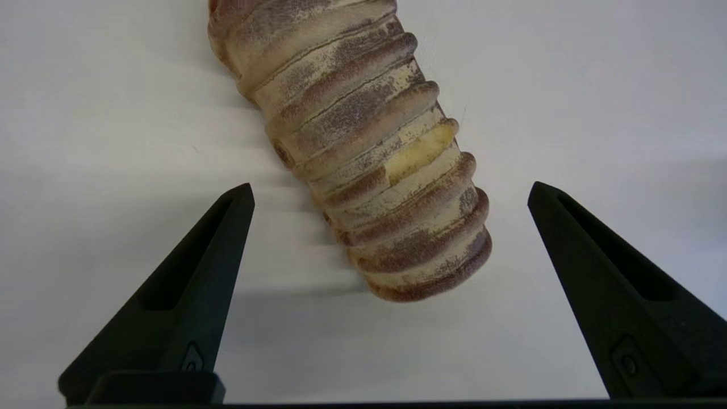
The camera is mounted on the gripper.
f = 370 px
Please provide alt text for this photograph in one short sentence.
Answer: A ridged brown item resembling bread lies on a white surface between two black gripper jaws.
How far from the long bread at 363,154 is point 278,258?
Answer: I'd say 0.064 m.
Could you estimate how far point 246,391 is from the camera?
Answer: 0.154 m or so.
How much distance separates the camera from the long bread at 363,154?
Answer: 0.126 m or so.
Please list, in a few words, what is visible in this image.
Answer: Ridged brown bread-like item, white surface, black gripper jaws
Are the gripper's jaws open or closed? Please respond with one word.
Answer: Open
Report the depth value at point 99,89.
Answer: 0.135 m or so.
